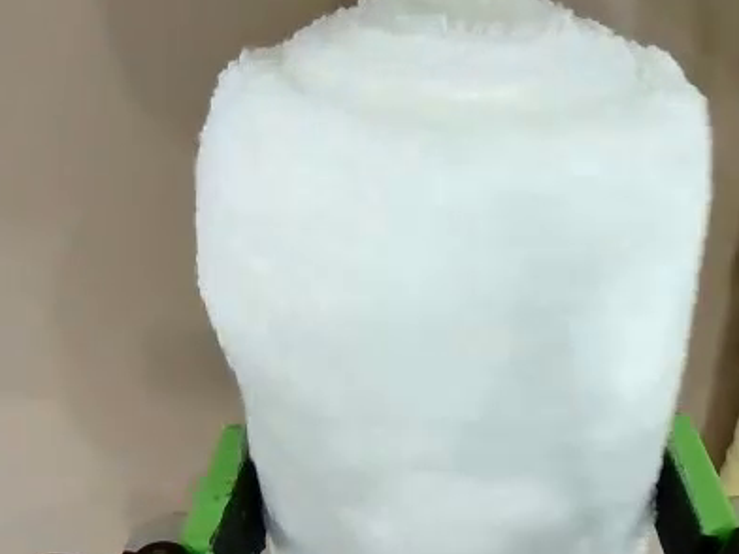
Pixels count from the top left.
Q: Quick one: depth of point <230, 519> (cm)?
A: 11.3
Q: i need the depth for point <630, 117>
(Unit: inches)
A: 3.0
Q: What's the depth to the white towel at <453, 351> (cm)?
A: 8.5
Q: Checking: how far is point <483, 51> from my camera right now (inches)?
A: 3.2
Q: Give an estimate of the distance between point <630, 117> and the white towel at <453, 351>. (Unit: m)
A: 0.036
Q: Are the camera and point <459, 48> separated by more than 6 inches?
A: no
